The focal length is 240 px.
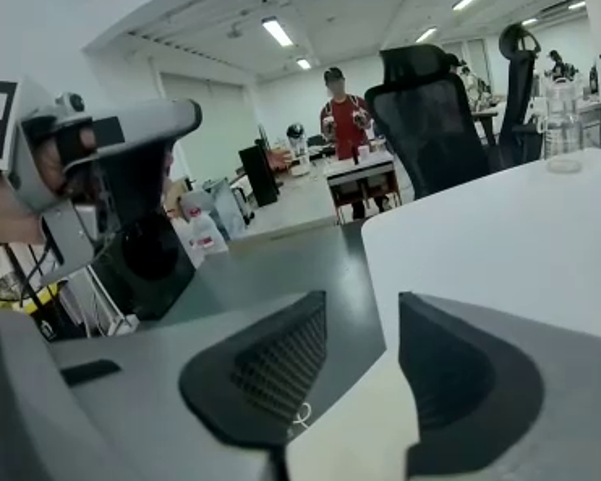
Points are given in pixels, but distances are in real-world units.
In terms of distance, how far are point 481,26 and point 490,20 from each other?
0.253 metres

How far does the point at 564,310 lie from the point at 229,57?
18.147 feet

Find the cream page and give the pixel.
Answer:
(349, 462)

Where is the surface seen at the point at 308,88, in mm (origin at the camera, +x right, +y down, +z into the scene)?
(57, -3577, 5084)

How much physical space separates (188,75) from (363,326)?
4.360 metres

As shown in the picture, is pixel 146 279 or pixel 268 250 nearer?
pixel 146 279

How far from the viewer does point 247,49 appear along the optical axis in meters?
3.757

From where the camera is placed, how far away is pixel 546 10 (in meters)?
1.861

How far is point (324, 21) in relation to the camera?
10.144 feet

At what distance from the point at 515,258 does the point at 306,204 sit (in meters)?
3.499

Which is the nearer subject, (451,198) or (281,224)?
(451,198)

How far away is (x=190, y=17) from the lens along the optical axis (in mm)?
2173

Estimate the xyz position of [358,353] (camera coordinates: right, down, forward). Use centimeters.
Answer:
(24.5, 52.9, 110.4)

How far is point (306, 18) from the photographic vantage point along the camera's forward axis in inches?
113.38

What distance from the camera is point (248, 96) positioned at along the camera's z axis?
17.751ft

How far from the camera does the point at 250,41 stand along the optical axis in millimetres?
3394

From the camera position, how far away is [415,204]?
16.76 inches

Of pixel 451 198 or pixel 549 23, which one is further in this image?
pixel 549 23
